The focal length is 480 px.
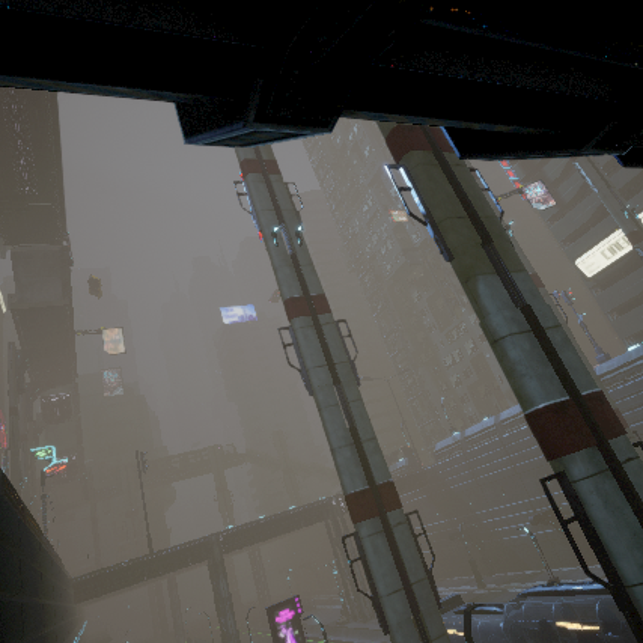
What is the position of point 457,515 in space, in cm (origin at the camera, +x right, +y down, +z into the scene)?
(1546, 2198, 5737)

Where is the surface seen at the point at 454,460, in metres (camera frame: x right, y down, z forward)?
(14.96, 15.45, 56.30)

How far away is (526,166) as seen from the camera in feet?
184

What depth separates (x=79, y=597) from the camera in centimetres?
4282

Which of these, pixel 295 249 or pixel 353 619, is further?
pixel 353 619

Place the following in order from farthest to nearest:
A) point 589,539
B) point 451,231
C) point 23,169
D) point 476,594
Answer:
point 476,594 → point 23,169 → point 451,231 → point 589,539

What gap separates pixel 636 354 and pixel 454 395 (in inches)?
1538

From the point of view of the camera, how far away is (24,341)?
183ft

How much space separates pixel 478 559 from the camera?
55.3m

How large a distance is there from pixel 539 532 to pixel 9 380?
58.0 metres

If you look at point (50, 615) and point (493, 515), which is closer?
point (50, 615)

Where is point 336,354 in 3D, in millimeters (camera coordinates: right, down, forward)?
(683, 1449, 22454)

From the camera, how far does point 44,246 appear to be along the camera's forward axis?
47.4 metres

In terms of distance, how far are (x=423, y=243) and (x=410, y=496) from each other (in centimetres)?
3603

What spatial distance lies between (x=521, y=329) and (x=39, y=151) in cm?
3884

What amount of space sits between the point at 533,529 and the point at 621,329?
70.3ft

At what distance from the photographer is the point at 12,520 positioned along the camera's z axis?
11.2 meters

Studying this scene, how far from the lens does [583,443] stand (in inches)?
434

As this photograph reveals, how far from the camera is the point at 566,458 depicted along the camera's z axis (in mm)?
10891

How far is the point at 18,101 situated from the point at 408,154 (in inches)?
1211

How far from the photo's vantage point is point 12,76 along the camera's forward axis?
0.96 metres

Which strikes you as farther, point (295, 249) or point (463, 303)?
point (463, 303)

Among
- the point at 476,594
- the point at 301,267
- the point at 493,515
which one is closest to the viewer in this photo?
the point at 301,267
